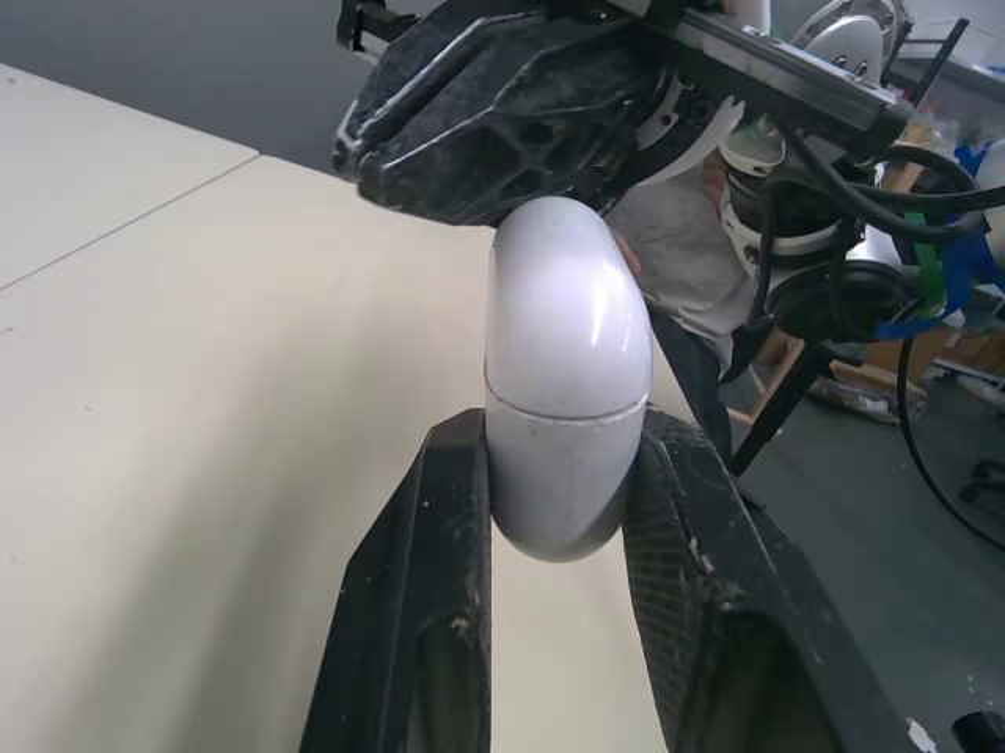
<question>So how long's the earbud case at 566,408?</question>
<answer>Approximately 1.9 inches</answer>
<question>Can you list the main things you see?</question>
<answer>I see black gripper fingers, a glossy white rounded object, another robot arm with a black gripper, a pale tabletop, black cables, part of a person and a dark floor.</answer>
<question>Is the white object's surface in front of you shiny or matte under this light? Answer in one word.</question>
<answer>Shiny</answer>
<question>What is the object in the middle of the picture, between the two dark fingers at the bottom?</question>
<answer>It is a glossy white, rounded case-like object with a seam across it.</answer>
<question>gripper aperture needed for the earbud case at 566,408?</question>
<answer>Approximately 0.8 inches</answer>
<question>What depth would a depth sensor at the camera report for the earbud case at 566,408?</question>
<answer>Approximately 2.8 inches</answer>
